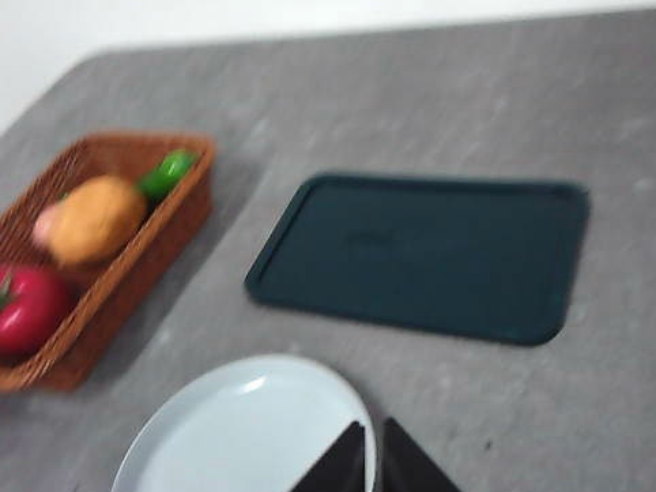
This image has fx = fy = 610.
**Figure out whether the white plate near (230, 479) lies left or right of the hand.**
Hmm, left.

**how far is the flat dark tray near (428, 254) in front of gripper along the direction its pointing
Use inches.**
Approx. 14.7 inches.

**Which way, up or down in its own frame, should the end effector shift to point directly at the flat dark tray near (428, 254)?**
To aim directly at the flat dark tray near (428, 254), the end effector must shift, in its own frame, down.

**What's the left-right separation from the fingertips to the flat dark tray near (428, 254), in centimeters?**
4.7 centimeters right, roughly.

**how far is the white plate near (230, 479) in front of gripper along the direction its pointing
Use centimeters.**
Around 23.9 centimeters forward.

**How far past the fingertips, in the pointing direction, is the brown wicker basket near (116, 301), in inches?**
Still 14.7 inches.

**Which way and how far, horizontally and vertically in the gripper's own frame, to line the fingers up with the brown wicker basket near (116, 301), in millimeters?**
It's 212 millimeters left and 121 millimeters down in the gripper's frame.

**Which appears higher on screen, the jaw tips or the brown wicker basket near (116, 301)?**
In the frame, the brown wicker basket near (116, 301) appears higher than the jaw tips.

